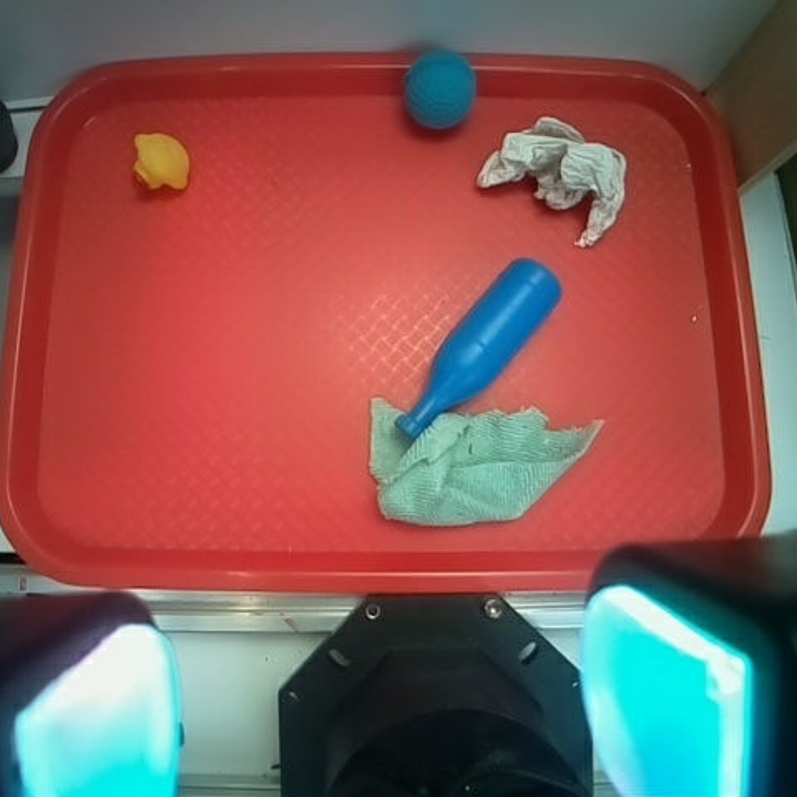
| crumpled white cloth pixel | (562, 165) |
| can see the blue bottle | 1 |
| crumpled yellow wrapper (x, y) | Crumpled yellow wrapper not found |
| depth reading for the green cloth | 11.7 inches |
